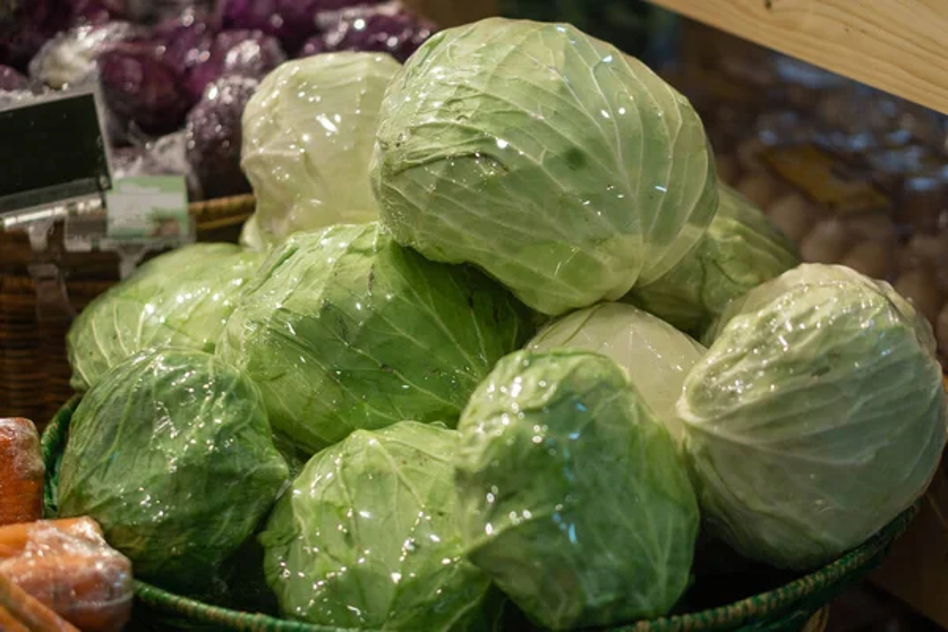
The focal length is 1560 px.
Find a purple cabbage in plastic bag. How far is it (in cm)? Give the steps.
Position in the image: (220, 136)
Endpoints: (214, 196), (226, 76)
Size in the image = √((226 - 214)² + (196 - 76)²) = 121 px
Physical size ≈ 11.0 cm
Depth = focal length · physical size / size in the image = 1560 · 11.0 / 121 = 141.8 cm
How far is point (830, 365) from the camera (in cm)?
98.1
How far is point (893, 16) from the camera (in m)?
1.099
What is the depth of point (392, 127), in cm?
108.7
